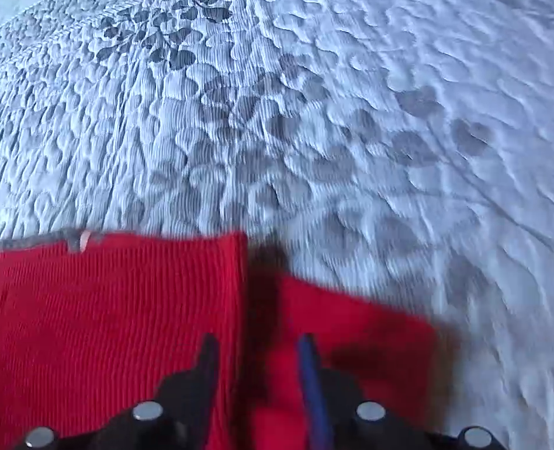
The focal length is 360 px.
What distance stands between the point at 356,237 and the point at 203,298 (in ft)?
0.258

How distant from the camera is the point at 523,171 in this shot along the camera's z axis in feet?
0.498

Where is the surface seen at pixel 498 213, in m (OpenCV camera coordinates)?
(0.107, -0.008, 0.149)

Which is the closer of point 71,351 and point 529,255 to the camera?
point 529,255

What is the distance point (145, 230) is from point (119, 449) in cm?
16.0

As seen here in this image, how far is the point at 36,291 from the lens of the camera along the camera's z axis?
0.199 m

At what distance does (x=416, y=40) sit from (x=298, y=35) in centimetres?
8.4

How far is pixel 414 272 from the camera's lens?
152mm

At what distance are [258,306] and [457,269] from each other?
0.307 ft

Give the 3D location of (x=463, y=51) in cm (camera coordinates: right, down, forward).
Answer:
(11.9, -11.4, 18.8)

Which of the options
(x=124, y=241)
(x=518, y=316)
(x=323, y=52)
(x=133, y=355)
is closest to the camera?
(x=518, y=316)

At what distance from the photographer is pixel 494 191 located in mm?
154

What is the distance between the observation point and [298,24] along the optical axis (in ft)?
0.794

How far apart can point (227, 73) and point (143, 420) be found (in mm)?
234

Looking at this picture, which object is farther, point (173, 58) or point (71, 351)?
point (173, 58)

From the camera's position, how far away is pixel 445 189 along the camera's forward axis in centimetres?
16.2

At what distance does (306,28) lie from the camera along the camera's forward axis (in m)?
0.237

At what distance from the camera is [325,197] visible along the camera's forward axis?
0.596 ft

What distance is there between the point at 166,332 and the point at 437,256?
13.2 centimetres

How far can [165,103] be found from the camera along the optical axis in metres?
0.245

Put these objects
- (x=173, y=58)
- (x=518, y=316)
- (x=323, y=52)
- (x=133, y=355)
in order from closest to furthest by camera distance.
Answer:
(x=518, y=316) < (x=133, y=355) < (x=323, y=52) < (x=173, y=58)

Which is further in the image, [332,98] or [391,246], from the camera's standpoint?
[332,98]

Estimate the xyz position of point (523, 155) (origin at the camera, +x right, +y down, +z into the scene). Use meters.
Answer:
(0.130, -0.040, 0.155)
